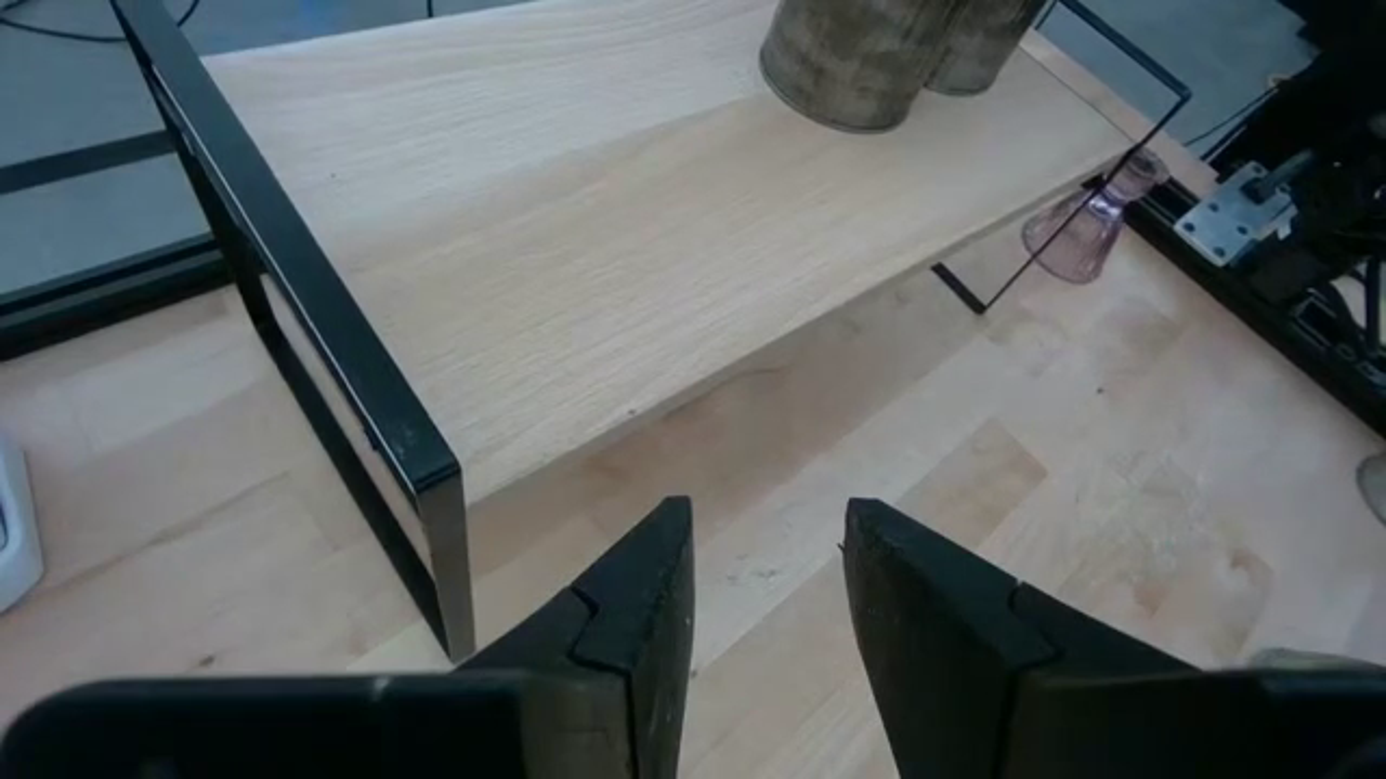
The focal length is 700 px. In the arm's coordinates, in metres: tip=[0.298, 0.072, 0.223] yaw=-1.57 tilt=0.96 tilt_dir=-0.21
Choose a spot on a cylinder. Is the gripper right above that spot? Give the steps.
Cylinder: pixel (854, 50)
Where the gripper would land: (562, 732)
Error right in the image ≈ 0.068 m
Error up in the image ≈ 0.232 m
Image right, in the arm's axes = (cos(yaw), sin(yaw)) = (cos(-1.57), sin(-1.57)) = (0.001, -1.000)
Image up, in the arm's axes = (-sin(yaw), cos(yaw)) = (1.000, 0.001)
Move = error right × image right + error up × image up = 0.068 × (0.001, -1.000) + 0.232 × (1.000, 0.001) = (0.232, -0.068) m
Goal = tip + move = (0.298, 0.072) + (0.232, -0.068) = (0.530, 0.004) m
Distance to move = √(0.232² + (-0.068)²) = 0.242 m
Lined up (within 0.02 m)? 0.242 ≥ 0.02, so no
